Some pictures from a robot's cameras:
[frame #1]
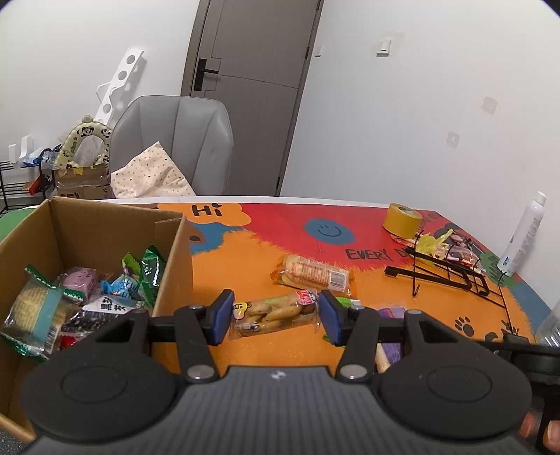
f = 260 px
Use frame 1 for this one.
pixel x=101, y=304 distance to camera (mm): 147
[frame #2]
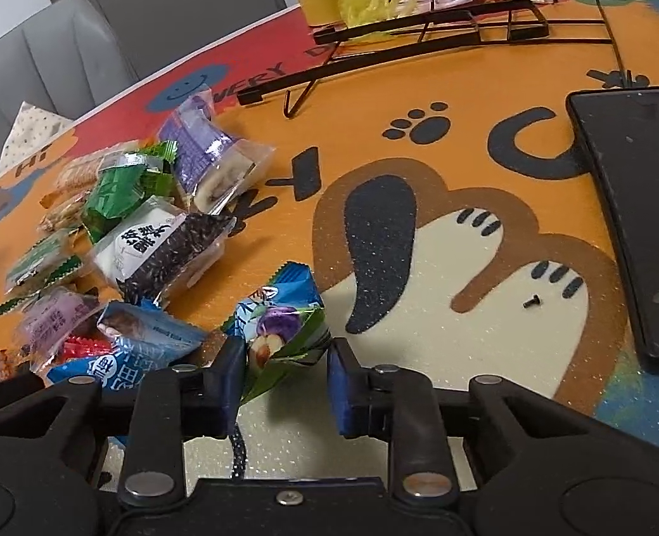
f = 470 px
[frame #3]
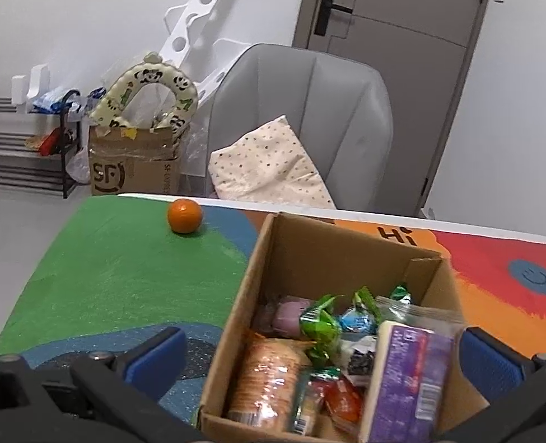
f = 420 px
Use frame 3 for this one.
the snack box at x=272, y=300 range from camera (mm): 366
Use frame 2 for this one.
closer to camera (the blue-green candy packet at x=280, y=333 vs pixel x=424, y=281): blue-green candy packet at x=280, y=333
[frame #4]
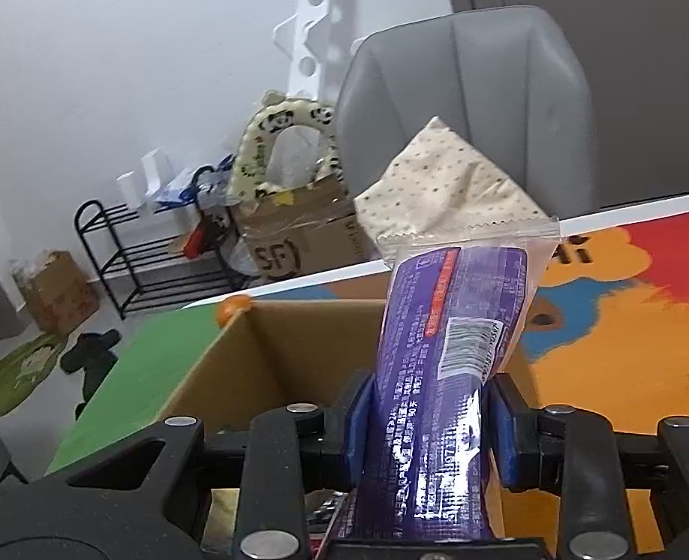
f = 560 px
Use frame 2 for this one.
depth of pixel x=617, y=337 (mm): 143
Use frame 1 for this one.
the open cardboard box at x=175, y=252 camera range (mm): 169
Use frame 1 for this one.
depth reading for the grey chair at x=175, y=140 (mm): 888
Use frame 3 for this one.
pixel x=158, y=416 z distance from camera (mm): 71
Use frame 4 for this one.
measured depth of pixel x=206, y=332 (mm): 526
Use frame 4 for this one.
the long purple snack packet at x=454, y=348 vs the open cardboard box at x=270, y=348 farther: open cardboard box
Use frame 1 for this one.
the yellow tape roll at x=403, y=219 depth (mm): 487
